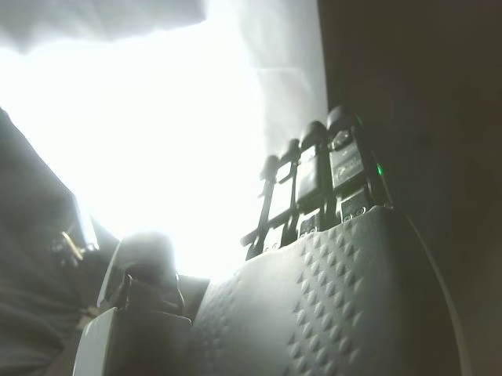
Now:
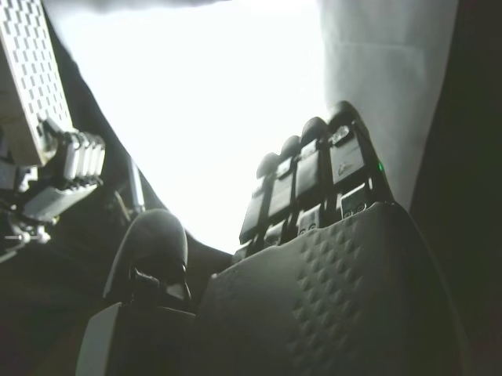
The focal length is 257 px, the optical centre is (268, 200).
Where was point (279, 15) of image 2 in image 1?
[189, 51]
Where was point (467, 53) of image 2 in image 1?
[338, 67]
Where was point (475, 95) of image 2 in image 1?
[353, 99]
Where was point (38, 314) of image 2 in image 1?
out of view
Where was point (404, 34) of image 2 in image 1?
[287, 59]
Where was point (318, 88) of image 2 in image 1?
[236, 109]
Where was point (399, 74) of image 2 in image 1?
[293, 90]
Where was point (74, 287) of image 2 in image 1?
[33, 343]
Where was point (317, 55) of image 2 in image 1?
[227, 81]
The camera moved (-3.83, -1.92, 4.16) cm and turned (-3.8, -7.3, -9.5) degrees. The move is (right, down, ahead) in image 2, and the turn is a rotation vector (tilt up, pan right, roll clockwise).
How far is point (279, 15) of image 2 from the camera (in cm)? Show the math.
Match in image 1: (189, 51)
Lens distortion: small
Without the rotation = (189, 51) rotated by (3.8, 7.3, 9.5) degrees = (248, 23)
Disparity in x = 248 - 279 = -31 px
Pixels from centre = 248 - 268 = -20 px
Depth = (focal length * move right - pixels from centre * move ahead) / disparity = (257 * (-3.83) - (-20) * 4.16) / (-31) = (-984.31 - (-83.2)) / (-31) = -901.11 / (-31) = 29.1 cm
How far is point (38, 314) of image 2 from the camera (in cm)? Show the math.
Match in image 1: out of view, so can't triangulate
Depth by eye ~ 77.0 cm
